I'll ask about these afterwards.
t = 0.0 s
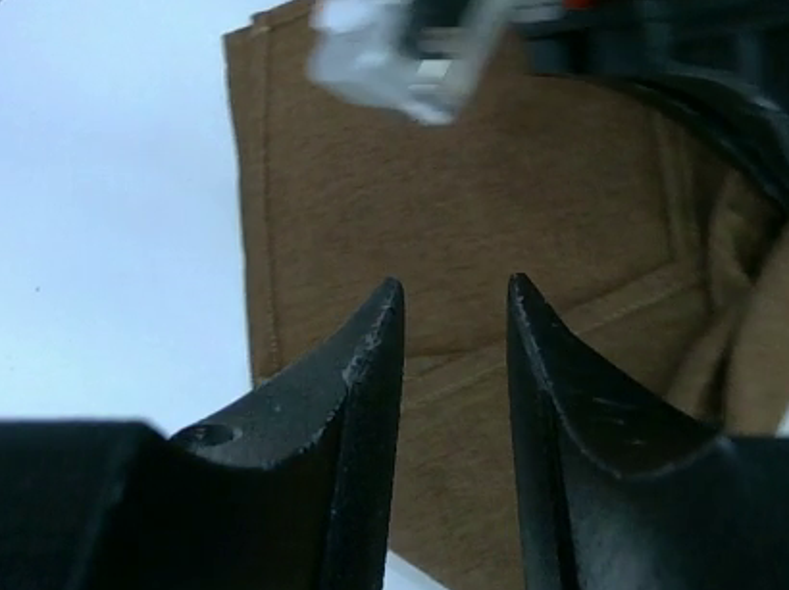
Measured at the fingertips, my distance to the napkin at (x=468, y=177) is 163 millimetres.
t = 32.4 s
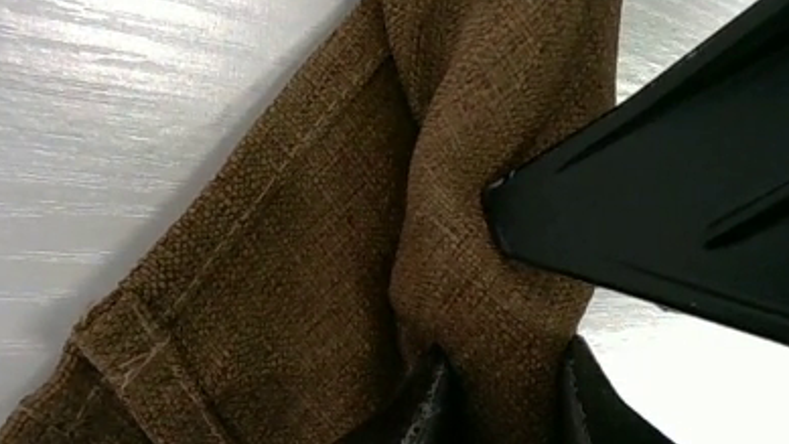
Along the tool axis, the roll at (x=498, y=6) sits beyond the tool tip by 31 millimetres.
